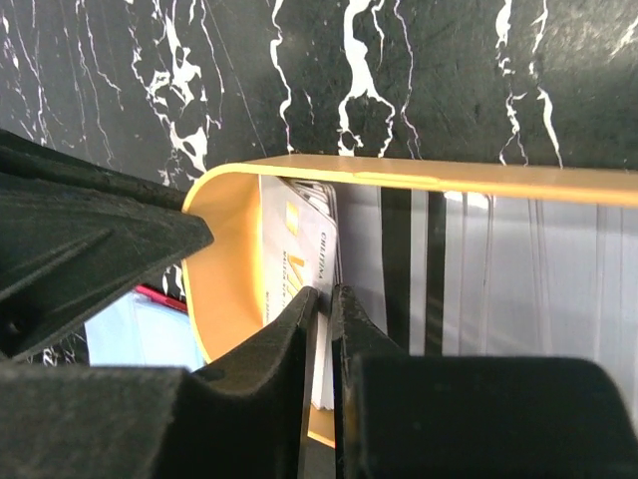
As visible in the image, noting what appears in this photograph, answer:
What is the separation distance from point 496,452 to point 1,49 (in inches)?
15.13

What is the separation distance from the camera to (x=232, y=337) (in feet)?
0.659

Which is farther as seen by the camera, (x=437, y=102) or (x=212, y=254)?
(x=212, y=254)

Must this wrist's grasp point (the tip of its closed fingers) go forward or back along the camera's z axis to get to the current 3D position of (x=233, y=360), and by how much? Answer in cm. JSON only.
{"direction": "back", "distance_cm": 6.7}

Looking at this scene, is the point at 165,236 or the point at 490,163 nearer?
the point at 490,163

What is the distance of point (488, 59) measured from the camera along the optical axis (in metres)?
0.132

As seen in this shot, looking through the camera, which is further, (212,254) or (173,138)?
(173,138)

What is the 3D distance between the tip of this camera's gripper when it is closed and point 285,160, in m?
0.051

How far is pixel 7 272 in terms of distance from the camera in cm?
14.8

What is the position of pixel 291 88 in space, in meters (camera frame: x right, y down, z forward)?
(-0.011, -0.062, 0.178)

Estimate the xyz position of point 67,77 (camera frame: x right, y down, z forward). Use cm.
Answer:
(-15.1, -9.7, 26.8)

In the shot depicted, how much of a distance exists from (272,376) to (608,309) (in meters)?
0.109

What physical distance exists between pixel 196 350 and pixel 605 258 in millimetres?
212

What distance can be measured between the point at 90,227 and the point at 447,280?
0.410 feet

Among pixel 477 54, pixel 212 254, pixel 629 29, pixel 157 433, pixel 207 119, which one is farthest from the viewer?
pixel 207 119

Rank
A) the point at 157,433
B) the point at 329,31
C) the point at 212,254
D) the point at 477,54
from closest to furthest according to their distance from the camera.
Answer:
the point at 157,433, the point at 477,54, the point at 329,31, the point at 212,254

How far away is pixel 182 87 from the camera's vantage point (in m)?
0.214

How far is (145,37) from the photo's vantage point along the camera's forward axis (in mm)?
219

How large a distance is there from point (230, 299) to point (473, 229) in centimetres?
11.2

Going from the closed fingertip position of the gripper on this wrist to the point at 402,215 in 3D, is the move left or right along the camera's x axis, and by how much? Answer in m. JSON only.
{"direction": "right", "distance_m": 0.029}

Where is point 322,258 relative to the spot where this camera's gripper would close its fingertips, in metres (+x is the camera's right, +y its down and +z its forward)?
(0.000, -0.012, 0.004)

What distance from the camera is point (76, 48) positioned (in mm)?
255

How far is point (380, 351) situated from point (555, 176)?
0.072m

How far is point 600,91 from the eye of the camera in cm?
11.7

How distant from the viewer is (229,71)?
0.194 metres

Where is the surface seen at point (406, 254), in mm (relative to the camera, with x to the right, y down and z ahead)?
(33, 6, 159)

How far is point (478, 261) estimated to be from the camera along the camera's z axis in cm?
14.4
